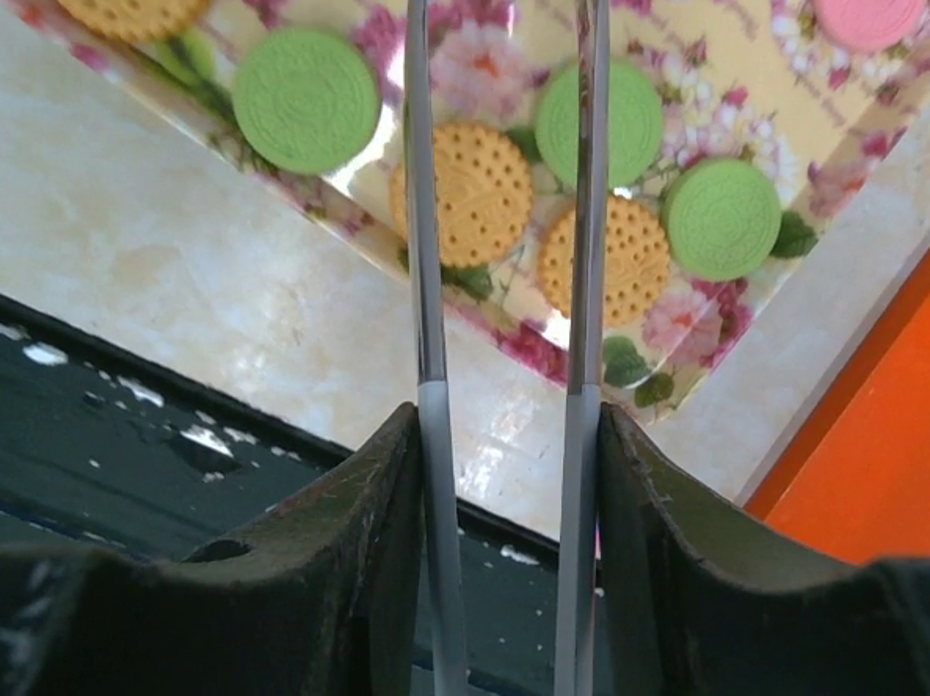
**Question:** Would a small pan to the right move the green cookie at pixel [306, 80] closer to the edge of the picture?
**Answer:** yes

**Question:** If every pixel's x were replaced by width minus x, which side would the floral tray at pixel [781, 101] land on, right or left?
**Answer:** left

